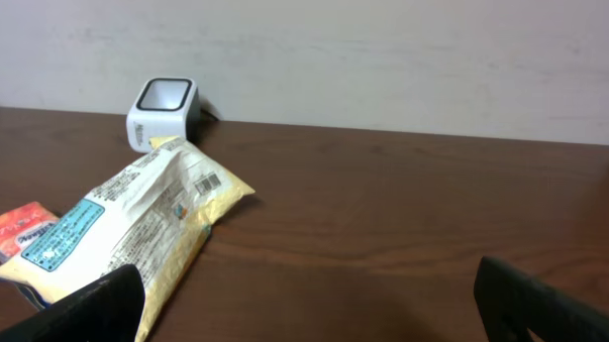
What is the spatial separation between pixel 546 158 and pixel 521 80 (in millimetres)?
136

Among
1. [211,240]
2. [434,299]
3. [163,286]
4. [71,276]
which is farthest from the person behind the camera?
[211,240]

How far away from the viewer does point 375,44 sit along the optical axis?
533 mm

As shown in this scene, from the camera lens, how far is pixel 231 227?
0.36 metres

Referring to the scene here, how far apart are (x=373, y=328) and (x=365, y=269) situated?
6.2 centimetres

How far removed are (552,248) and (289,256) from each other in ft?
0.93

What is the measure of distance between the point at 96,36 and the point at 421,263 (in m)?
0.62

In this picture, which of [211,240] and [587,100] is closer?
[211,240]

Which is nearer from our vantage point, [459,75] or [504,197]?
[504,197]

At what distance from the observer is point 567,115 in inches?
22.33

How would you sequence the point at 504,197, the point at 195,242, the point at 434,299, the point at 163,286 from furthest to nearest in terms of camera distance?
the point at 504,197 > the point at 195,242 > the point at 434,299 > the point at 163,286

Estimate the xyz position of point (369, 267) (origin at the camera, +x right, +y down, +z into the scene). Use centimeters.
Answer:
(6.3, 9.5, 32.0)

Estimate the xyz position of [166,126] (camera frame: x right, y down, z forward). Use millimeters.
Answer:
(-202, -65, 475)

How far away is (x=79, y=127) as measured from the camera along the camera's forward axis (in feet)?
1.90

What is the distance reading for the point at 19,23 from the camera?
56.1 cm

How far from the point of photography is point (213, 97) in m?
0.60

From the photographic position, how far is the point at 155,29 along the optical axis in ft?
1.80

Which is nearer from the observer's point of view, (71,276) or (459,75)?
(71,276)

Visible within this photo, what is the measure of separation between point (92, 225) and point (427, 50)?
0.52 meters

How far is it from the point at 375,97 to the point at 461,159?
0.580ft

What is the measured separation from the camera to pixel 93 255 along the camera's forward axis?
9.61 inches

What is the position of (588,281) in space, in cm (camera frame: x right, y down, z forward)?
(27.1, 10.6, 31.2)

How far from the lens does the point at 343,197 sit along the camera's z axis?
1.377 feet
